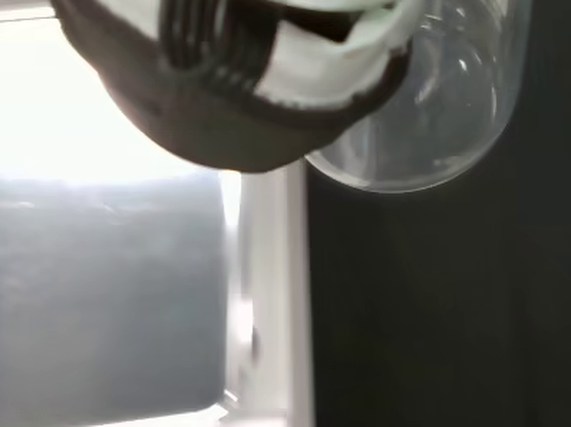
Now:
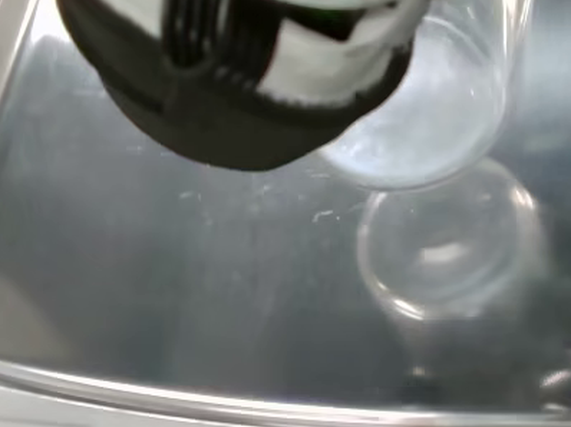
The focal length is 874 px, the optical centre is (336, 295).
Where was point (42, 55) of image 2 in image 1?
out of view
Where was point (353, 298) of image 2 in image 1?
[34, 354]
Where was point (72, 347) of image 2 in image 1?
out of view
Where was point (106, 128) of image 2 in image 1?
out of view
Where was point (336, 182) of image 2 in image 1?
[17, 262]
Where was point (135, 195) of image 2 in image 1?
out of view
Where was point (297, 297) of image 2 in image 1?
out of view
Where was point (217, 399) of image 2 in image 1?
out of view
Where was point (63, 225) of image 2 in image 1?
out of view
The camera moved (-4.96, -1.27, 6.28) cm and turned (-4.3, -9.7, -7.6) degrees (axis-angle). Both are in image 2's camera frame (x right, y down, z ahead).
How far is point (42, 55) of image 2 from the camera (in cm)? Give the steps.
Match in image 1: out of view, so can't triangulate
Depth by eye ≈ 25.9 cm
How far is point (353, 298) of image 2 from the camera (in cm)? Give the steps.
Match in image 1: (34, 354)
Lens distortion: small
Without the rotation = (34, 354) rotated by (4.3, 9.7, 7.6) degrees = (191, 258)
Shift in x = 191 - 353 = -162 px
Pixels from centre = 191 - 336 = -145 px
Depth = (focal length · move right - pixels from centre · move ahead) / shift = (874 · (-4.96) - (-145) · 6.28) / (-162) = (-4335.04 - (-910.6)) / (-162) = -3424.44 / (-162) = 21.1 cm
